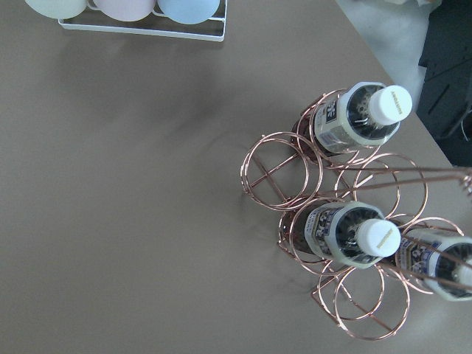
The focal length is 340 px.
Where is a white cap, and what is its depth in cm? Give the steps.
Pixel: (391, 103)
Edges: (383, 88), (397, 121)
Span in the image = √((397 - 383)² + (121 - 88)²) = 36 px
Physical span ≈ 3.4 cm
Distance = focal length × physical span / span in the image = 340 × 3.4 / 36 = 32.1 cm
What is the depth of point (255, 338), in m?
0.478
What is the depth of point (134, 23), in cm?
48.1
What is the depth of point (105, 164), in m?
0.474
